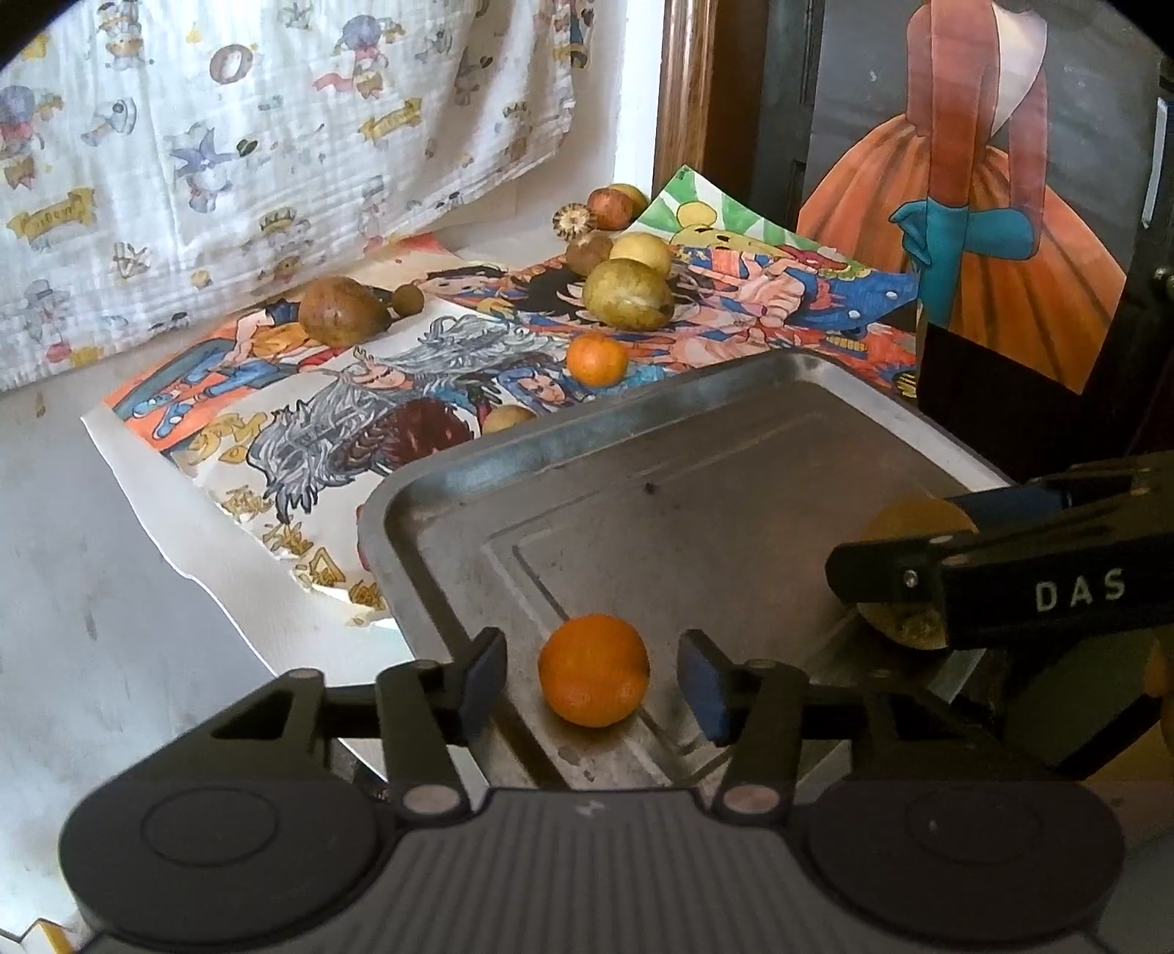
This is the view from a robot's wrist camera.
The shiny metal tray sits 24cm from the camera.
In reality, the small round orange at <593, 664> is 3cm wide.
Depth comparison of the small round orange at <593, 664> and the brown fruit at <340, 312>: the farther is the brown fruit.
